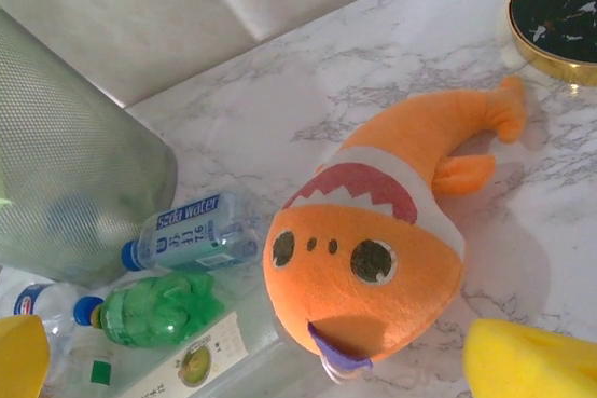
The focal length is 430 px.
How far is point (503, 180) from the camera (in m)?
0.28
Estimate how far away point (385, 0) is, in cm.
44.1
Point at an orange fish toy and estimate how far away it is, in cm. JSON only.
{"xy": [364, 256], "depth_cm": 22.0}
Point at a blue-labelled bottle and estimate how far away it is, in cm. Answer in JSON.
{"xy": [213, 232], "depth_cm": 34.6}
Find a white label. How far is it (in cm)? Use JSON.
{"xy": [218, 350], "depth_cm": 28.3}
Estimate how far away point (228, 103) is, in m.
0.53
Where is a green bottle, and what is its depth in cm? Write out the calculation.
Position in the image: (153, 312)
Edge pixels: (142, 280), (156, 346)
Size in the image = sqrt((156 - 142)**2 + (346 - 280)**2) = 67 px
Physical size ~ 5.7 cm
Distance = focal length * physical size / size in the image = 430 * 5.7 / 67 = 36.6 cm
